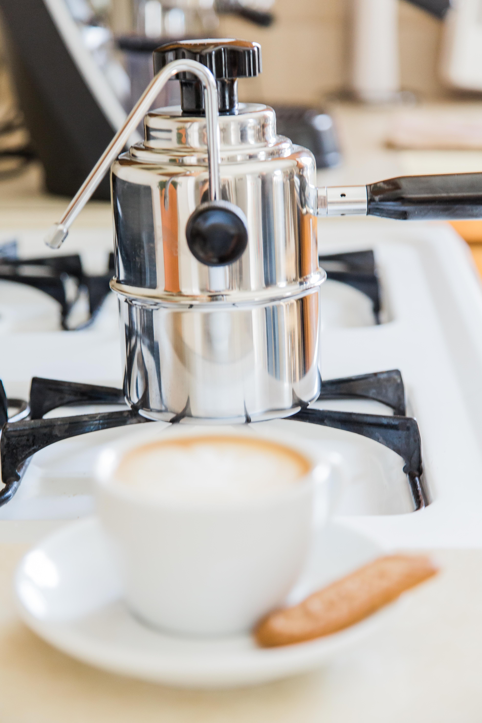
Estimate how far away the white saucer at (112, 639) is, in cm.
86.3
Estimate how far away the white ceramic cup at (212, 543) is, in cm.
84.9
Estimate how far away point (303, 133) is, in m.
2.076
